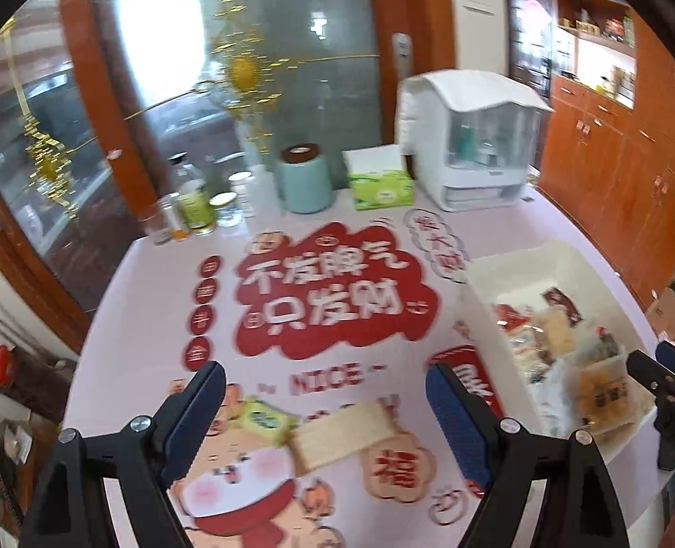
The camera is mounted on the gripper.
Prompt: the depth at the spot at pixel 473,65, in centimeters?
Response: 50.1

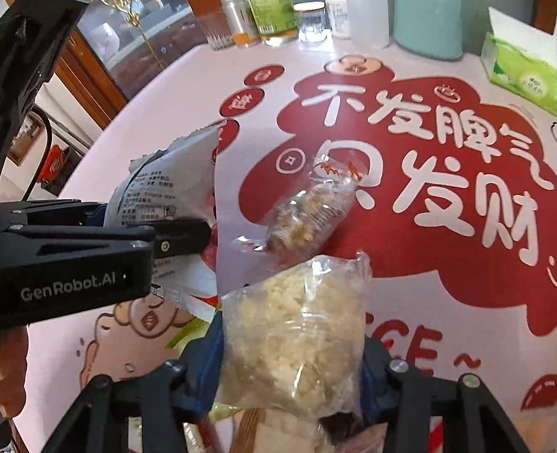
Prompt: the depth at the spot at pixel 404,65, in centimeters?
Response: 26.5

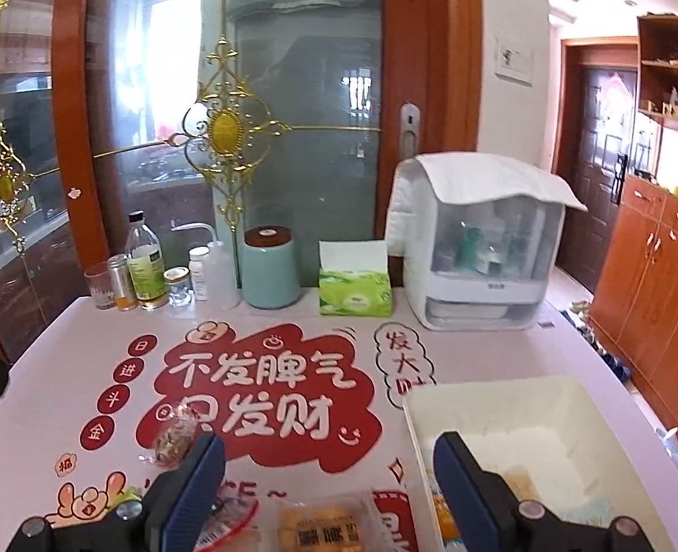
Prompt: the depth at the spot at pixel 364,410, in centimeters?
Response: 44.1

